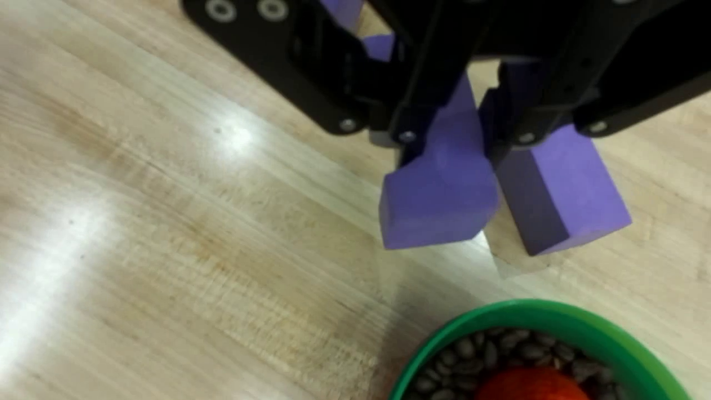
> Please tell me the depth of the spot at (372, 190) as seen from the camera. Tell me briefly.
Looks like 24.5 cm.
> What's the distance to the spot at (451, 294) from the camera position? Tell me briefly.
23.0 cm from the camera.
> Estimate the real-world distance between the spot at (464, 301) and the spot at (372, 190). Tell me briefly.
Looks like 8.3 cm.
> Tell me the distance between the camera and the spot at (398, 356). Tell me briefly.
Its depth is about 21.7 cm.
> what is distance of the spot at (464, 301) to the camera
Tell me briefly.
About 22.9 cm from the camera.
